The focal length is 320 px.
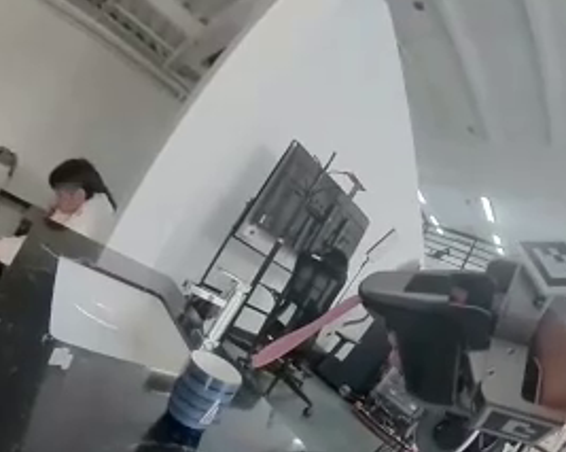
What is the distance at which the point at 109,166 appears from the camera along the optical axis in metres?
4.432

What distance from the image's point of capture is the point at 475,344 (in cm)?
20.5

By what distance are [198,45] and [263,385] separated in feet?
11.745

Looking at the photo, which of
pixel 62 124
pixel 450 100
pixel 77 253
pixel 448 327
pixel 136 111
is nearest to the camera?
pixel 448 327

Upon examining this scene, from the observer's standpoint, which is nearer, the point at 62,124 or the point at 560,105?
the point at 62,124

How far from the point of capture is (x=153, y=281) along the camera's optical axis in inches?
38.95

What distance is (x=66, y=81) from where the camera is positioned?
3.896 meters

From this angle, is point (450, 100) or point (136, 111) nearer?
point (136, 111)

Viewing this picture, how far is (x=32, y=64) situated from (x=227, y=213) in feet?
12.100

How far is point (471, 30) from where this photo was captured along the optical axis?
4.949m

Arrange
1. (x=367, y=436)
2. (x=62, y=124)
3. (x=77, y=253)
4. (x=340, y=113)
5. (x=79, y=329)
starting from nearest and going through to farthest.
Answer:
(x=79, y=329)
(x=77, y=253)
(x=367, y=436)
(x=340, y=113)
(x=62, y=124)

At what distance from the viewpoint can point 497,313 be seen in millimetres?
200

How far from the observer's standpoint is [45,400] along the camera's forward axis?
10.17 inches

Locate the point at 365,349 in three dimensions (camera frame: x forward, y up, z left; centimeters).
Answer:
(310.3, -127.2, -87.0)

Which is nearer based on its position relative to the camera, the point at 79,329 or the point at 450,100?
the point at 79,329

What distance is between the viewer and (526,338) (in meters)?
0.174

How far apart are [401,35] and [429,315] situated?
700.7 cm

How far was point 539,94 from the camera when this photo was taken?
4.904 meters

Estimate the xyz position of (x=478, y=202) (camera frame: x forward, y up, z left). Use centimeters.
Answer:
(701.3, 70.2, -462.7)

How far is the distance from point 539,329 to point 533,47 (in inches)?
262.93

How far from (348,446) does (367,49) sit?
3.466m

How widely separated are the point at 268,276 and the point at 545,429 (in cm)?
255.8

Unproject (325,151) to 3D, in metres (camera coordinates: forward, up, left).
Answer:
(2.966, 0.691, -0.384)
